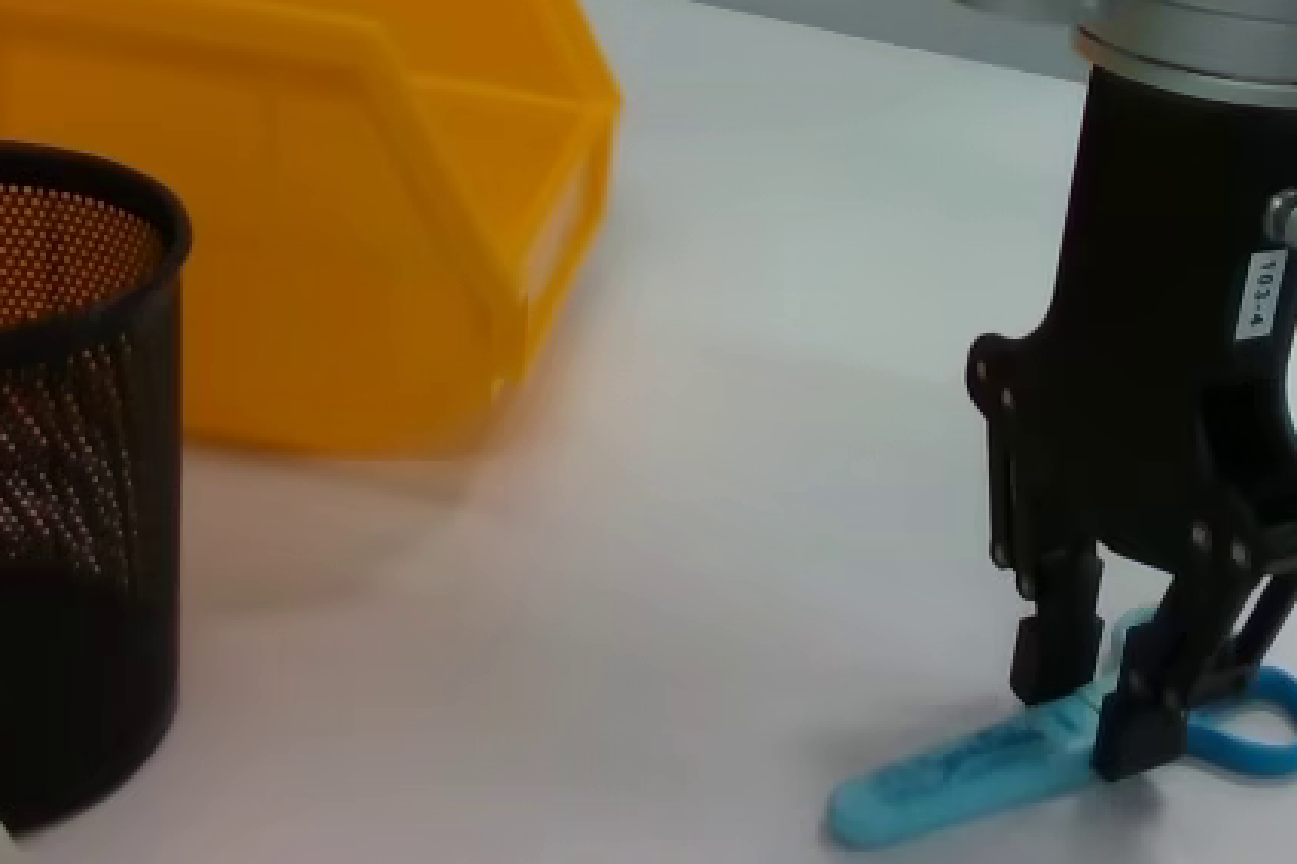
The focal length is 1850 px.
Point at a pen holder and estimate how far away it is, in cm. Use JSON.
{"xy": [7, 462], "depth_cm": 31.2}
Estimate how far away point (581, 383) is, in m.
0.516
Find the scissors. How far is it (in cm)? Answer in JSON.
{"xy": [938, 783], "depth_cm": 37.7}
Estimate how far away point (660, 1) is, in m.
0.840
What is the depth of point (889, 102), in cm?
76.2
